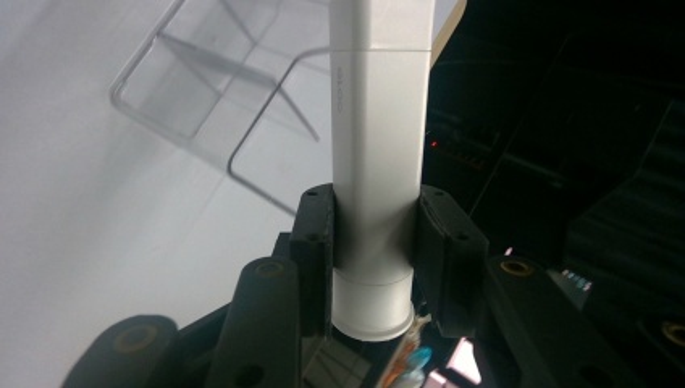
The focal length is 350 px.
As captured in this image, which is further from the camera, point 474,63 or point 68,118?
point 474,63

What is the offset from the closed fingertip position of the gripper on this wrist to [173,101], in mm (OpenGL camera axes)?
(-105, 62, -89)

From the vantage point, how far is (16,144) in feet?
0.49

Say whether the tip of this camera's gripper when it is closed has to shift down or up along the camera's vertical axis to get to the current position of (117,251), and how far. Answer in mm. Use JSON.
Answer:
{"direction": "down", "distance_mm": 27}

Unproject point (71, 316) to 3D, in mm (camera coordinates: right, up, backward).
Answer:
(-160, -72, -207)

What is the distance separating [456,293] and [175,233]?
224mm

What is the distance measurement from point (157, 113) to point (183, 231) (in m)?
0.09

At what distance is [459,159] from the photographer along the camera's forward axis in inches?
89.34

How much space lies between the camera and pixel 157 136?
7.99 inches

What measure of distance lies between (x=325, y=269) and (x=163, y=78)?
0.17 meters

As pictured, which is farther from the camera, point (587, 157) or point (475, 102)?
point (475, 102)

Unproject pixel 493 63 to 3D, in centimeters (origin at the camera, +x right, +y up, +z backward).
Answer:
(92.9, 79.3, -212.1)

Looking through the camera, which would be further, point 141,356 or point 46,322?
point 46,322

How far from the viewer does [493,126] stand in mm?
2153

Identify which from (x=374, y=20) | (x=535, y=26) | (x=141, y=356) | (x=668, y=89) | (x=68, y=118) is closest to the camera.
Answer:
(x=141, y=356)

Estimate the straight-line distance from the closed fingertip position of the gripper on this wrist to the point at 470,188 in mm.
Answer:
2282

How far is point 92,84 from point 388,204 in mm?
158

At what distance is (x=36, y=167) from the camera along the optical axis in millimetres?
159

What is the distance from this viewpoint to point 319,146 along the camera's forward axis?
0.36 metres

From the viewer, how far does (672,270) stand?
2.05 metres

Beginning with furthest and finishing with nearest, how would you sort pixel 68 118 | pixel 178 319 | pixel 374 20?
pixel 178 319 > pixel 68 118 > pixel 374 20

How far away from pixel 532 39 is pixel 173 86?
2.33m

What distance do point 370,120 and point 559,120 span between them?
7.580ft

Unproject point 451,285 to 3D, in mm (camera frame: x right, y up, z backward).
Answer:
(23, -19, -73)

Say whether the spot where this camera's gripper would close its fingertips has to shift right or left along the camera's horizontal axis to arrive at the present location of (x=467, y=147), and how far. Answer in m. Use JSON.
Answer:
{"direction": "right", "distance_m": 0.804}

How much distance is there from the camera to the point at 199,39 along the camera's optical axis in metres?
0.20

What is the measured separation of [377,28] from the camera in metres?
0.08
